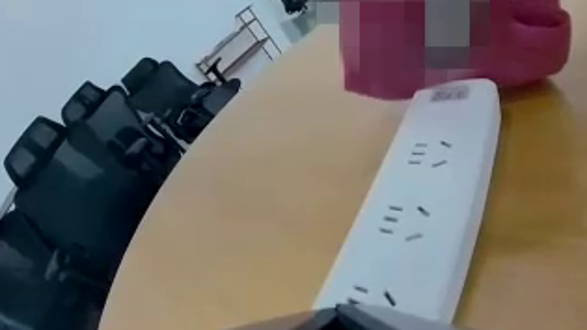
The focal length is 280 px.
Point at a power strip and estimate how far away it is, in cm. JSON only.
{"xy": [405, 256], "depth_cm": 13.2}
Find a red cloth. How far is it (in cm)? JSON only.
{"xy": [517, 17], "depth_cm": 14.9}
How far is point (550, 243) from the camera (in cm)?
10.9
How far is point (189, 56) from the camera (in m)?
2.021
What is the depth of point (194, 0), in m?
2.012
